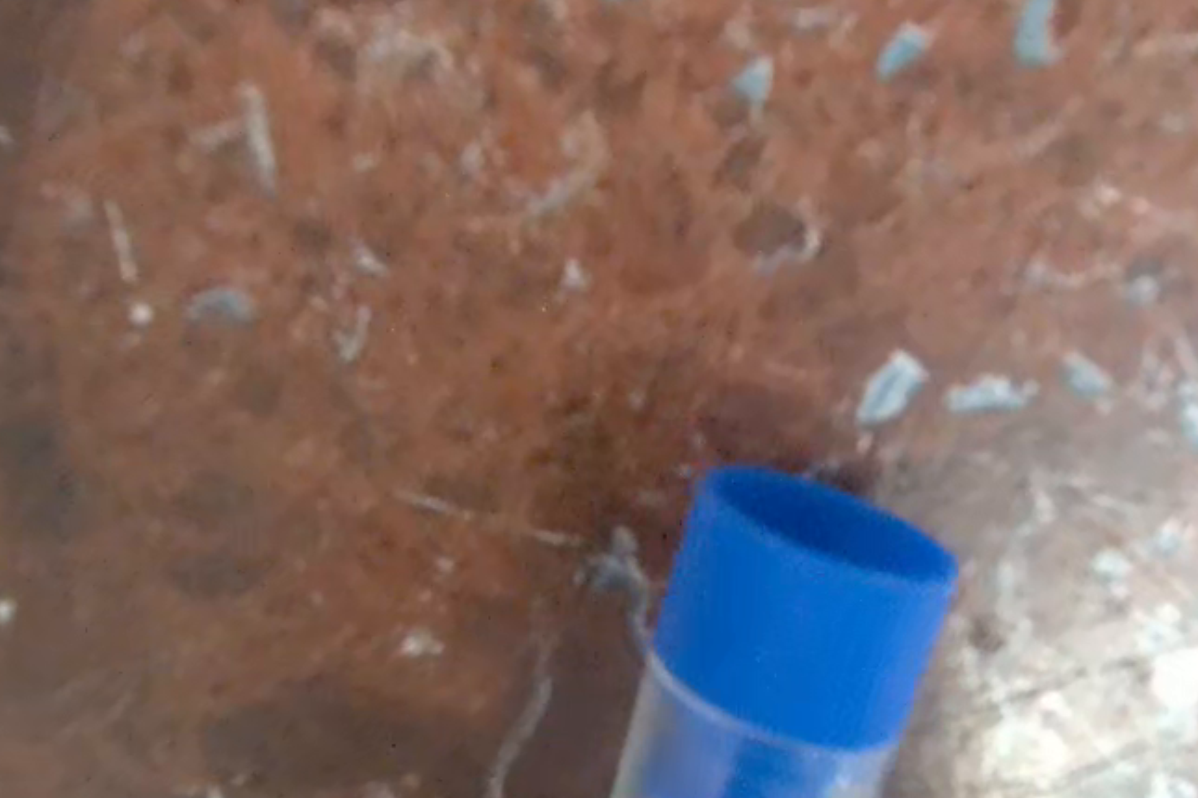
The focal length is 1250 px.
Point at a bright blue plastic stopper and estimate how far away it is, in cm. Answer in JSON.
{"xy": [803, 605], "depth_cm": 6.6}
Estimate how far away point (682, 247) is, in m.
0.074
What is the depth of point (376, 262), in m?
0.075
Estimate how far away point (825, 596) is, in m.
0.065
